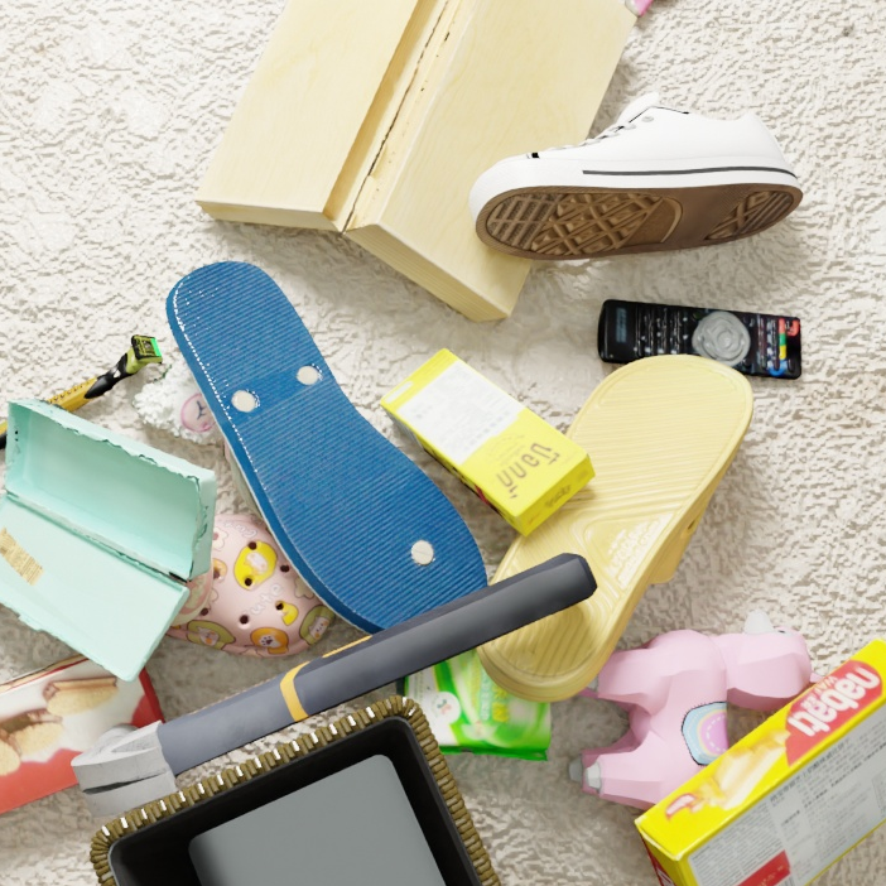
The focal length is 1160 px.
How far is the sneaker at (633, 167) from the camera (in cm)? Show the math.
Edges: (467, 201), (783, 155)
Real size across the view ≈ 21.3 cm
Size in pixels = sqrt((783 - 467)^2 + (201 - 155)^2) = 319 px
Depth = focal length * real size / size in pixels = 1160 * 21.3 / 319 = 77.5 cm
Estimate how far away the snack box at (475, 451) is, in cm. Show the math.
Edges: (412, 372), (562, 505)
Real size across the view ≈ 13.0 cm
Size in pixels = sqrt((562 - 412)^2 + (505 - 372)^2) = 200 px
Depth = focal length * real size / size in pixels = 1160 * 13.0 / 200 = 75.4 cm
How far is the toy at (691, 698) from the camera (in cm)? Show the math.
Edges: (586, 792), (793, 630)
Real size across the view ≈ 16.6 cm
Size in pixels = sqrt((793 - 586)^2 + (792 - 630)^2) = 263 px
Depth = focal length * real size / size in pixels = 1160 * 16.6 / 263 = 73.2 cm
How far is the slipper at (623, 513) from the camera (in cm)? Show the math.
Edges: (696, 356), (521, 696)
Real size across the view ≈ 24.6 cm
Size in pixels = sqrt((696 - 521)^2 + (696 - 356)^2) = 382 px
Depth = focal length * real size / size in pixels = 1160 * 24.6 / 382 = 74.7 cm
